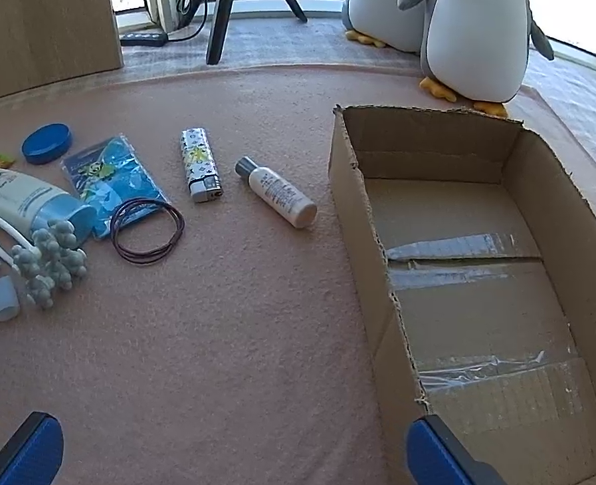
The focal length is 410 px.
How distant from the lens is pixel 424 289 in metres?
0.253

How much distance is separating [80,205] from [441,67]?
377 millimetres

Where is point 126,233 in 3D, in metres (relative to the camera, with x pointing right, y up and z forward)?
(-0.119, 0.008, 0.270)

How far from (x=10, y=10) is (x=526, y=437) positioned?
0.629 meters

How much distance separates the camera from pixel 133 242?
26.5 centimetres

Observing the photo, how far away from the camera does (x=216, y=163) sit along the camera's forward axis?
32.0 centimetres

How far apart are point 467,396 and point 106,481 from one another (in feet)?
0.661

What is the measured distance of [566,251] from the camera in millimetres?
255

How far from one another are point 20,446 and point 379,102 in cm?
40.8

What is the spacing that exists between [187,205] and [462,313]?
20.3cm

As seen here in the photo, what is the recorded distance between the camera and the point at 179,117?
36.3 cm

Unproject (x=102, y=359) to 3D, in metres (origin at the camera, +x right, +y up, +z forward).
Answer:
(-0.111, -0.066, 0.209)

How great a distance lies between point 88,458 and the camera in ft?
0.564

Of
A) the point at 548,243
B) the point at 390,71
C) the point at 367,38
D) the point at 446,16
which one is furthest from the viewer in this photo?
the point at 367,38

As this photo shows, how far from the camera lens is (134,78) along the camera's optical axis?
0.419 m

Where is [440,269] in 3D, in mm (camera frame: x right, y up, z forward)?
(95, -16, 263)

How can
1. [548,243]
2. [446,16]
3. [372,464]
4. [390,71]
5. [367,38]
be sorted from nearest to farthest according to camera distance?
1. [372,464]
2. [548,243]
3. [446,16]
4. [390,71]
5. [367,38]

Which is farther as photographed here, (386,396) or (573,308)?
(573,308)

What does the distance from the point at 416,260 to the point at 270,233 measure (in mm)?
100

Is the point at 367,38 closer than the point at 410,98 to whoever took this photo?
No

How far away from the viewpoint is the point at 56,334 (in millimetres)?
216

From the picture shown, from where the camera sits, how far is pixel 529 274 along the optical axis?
10.61 inches

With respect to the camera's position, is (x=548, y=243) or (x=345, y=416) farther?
(x=548, y=243)
